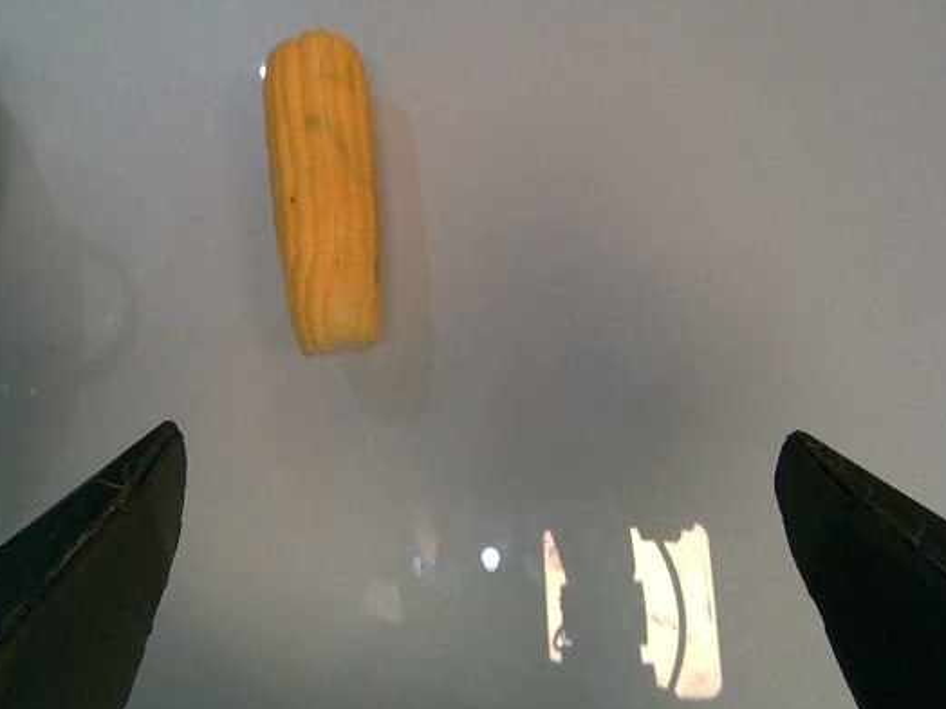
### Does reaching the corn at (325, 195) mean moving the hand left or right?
Left.

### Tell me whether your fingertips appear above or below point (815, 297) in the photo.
Below.

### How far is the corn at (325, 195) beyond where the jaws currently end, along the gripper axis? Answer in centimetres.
21.6 cm.

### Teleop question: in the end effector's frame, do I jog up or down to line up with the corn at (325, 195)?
Down.

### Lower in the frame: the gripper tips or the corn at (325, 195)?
The gripper tips.

